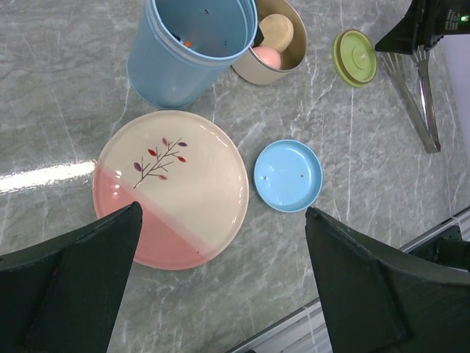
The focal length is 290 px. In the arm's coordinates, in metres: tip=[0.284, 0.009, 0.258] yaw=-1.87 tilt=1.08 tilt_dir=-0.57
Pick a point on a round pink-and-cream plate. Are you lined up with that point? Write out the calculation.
Round pink-and-cream plate: pixel (170, 161)
Going straight down, the gripper lands at: (142, 213)
Error right in the image ~ 0.030 m
Error up in the image ~ 0.070 m
Image right, in the arm's axes = (cos(yaw), sin(yaw)) = (cos(-1.87), sin(-1.87)) = (-0.295, -0.956)
Image up, in the arm's axes = (-sin(yaw), cos(yaw)) = (0.956, -0.295)
Move = error right * image right + error up * image up = 0.030 * (-0.295, -0.956) + 0.070 * (0.956, -0.295) = (0.058, -0.049) m
Target = tip + move = (0.284, 0.009) + (0.058, -0.049) = (0.342, -0.040) m
Distance to move = sqrt(0.058**2 + (-0.049)**2) = 0.076 m
Lined up (within 0.02 m)? 0.076 >= 0.02, so no
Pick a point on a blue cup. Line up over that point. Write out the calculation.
Blue cup: pixel (169, 73)
Going straight down, the gripper lands at: (142, 213)
Error right in the image ~ 0.001 m
Error up in the image ~ 0.145 m
Image right, in the arm's axes = (cos(yaw), sin(yaw)) = (cos(-1.87), sin(-1.87)) = (-0.295, -0.956)
Image up, in the arm's axes = (-sin(yaw), cos(yaw)) = (0.956, -0.295)
Move = error right * image right + error up * image up = 0.001 * (-0.295, -0.956) + 0.145 * (0.956, -0.295) = (0.138, -0.044) m
Target = tip + move = (0.284, 0.009) + (0.138, -0.044) = (0.422, -0.035) m
Distance to move = sqrt(0.138**2 + (-0.044)**2) = 0.145 m
Already lined up (within 0.02 m)? 0.145 >= 0.02, so no
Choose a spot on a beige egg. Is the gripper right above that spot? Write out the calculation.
Beige egg: pixel (276, 27)
Going straight down, the gripper lands at: (142, 213)
Error right in the image ~ 0.170 m
Error up in the image ~ 0.283 m
Image right, in the arm's axes = (cos(yaw), sin(yaw)) = (cos(-1.87), sin(-1.87)) = (-0.295, -0.956)
Image up, in the arm's axes = (-sin(yaw), cos(yaw)) = (0.956, -0.295)
Move = error right * image right + error up * image up = 0.170 * (-0.295, -0.956) + 0.283 * (0.956, -0.295) = (0.220, -0.246) m
Target = tip + move = (0.284, 0.009) + (0.220, -0.246) = (0.504, -0.237) m
Distance to move = sqrt(0.220**2 + (-0.246)**2) = 0.330 m
Lined up (within 0.02 m)? 0.330 >= 0.02, so no
